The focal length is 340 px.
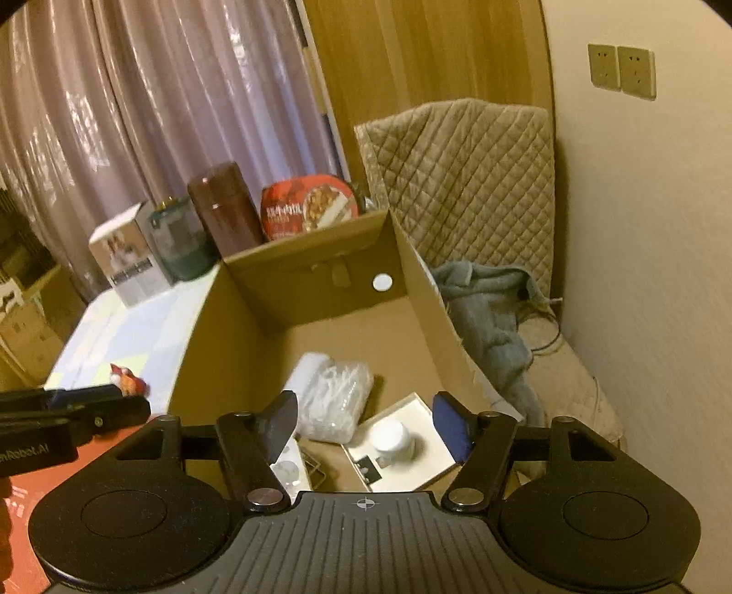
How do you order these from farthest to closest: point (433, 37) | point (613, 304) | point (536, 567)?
point (613, 304) → point (433, 37) → point (536, 567)

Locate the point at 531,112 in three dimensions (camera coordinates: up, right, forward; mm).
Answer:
(424, 345, 556)

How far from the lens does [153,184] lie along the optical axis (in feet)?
4.096

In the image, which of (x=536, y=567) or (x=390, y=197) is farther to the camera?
(x=390, y=197)

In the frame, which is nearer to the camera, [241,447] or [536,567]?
[536,567]

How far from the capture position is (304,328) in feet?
1.506

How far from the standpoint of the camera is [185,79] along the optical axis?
1.055 metres

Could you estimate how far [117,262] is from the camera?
580 millimetres

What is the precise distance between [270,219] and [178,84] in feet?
3.699

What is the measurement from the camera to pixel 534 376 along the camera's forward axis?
2.229 feet

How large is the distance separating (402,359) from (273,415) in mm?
287

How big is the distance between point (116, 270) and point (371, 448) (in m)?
0.644

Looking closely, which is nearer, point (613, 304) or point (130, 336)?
point (130, 336)

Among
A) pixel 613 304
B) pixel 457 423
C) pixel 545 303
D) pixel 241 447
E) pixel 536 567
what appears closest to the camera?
pixel 536 567

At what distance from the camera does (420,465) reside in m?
0.282

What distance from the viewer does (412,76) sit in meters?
0.548

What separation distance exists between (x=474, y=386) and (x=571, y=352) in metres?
0.666

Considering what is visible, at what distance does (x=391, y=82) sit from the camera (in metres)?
0.553

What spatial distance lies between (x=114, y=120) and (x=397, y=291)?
1.600m

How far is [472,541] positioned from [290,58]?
5.115ft

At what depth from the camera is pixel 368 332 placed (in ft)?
1.399

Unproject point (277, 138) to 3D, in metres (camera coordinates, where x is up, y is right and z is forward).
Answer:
(0.759, -0.369, 1.284)

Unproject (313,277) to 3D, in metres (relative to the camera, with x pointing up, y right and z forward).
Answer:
(0.050, -0.063, 0.418)
